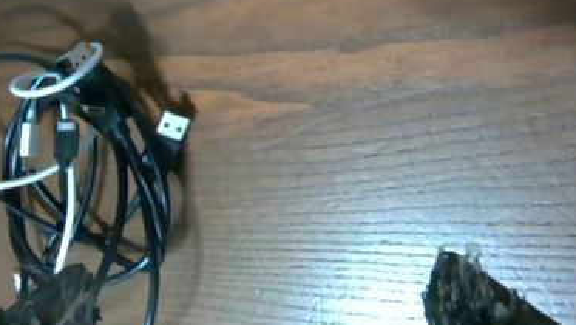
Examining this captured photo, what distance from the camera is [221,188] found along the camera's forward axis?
22.6 centimetres

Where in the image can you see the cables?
(56,194)

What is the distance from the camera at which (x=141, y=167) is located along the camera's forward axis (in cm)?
22.1

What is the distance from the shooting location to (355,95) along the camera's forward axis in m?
0.19

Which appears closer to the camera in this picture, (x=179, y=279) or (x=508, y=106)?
(x=508, y=106)

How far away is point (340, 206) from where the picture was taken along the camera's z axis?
0.20m

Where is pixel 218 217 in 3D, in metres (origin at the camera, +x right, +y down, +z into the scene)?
(-0.032, 0.025, 0.229)

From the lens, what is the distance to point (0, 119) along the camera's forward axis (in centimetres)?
29.0

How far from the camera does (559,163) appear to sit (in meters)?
0.17

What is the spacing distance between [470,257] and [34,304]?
148mm

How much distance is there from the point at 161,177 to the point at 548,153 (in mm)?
154

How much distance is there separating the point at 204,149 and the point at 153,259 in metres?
0.06

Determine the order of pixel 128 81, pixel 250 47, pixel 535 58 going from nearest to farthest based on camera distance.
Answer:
pixel 535 58, pixel 250 47, pixel 128 81

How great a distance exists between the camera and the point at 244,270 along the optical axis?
22.8 centimetres

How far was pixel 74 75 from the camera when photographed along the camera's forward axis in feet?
0.68

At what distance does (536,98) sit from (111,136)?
16.6 centimetres

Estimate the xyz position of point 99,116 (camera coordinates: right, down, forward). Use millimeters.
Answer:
(-83, -20, 213)

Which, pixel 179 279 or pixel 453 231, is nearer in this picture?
pixel 453 231
